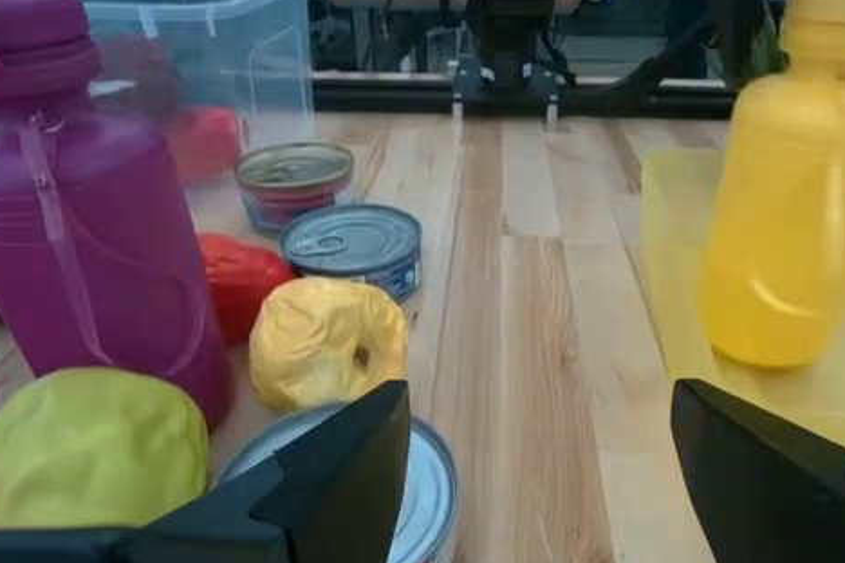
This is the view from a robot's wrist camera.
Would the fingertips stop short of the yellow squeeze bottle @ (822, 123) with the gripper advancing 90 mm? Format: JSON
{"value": true}
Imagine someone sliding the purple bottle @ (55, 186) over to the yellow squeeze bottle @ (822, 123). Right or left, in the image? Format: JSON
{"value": "right"}
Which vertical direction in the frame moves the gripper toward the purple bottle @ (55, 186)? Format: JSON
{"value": "up"}
